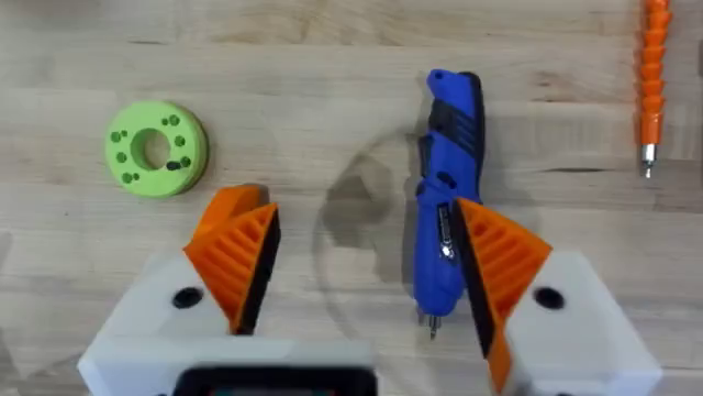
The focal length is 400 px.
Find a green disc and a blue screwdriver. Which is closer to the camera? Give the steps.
Green disc: at (147, 119), depth ≈ 36.2 cm
Blue screwdriver: at (453, 143), depth ≈ 32.6 cm
Comparison: 32.6 < 36.2
Closer to the camera: blue screwdriver
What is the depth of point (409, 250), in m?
0.37
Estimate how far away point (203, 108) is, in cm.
37.8
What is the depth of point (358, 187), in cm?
37.2
